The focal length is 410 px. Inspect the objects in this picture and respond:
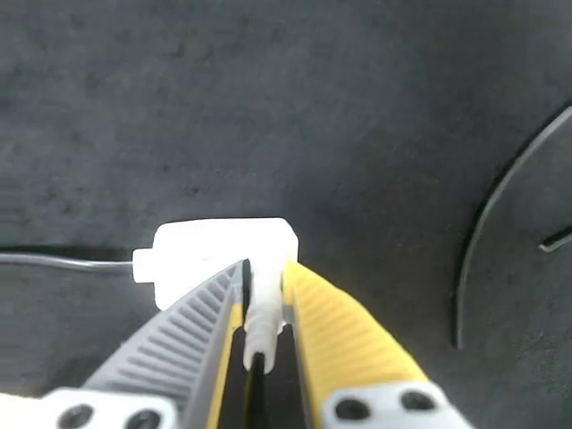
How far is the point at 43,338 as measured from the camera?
15.7 centimetres

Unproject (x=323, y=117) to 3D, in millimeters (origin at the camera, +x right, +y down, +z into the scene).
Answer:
(18, -34, 151)

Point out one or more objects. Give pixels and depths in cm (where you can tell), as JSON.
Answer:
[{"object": "white two-prong plug", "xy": [218, 249], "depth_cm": 14.5}, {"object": "thin cord", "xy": [63, 260]}]

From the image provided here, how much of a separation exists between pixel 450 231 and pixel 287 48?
102mm

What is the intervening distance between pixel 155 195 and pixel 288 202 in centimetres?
5.0

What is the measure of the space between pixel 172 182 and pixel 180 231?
18 mm

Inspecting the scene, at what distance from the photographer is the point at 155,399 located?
0.240 feet

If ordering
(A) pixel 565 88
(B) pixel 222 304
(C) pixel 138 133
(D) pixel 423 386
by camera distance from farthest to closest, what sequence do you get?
(A) pixel 565 88 → (C) pixel 138 133 → (B) pixel 222 304 → (D) pixel 423 386

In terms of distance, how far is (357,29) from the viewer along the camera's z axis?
5.63 inches

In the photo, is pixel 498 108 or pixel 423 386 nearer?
pixel 423 386

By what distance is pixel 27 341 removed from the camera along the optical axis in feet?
0.515

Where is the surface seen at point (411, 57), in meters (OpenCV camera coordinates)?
(0.049, -0.055, 0.149)

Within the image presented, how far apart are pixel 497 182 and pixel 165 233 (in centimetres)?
13.6

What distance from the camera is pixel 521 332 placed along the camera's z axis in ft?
0.653

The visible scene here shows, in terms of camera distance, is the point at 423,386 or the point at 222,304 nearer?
the point at 423,386

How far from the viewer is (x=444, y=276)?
18.1 cm

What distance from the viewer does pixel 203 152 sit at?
0.147 meters

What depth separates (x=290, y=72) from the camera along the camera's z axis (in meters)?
0.144
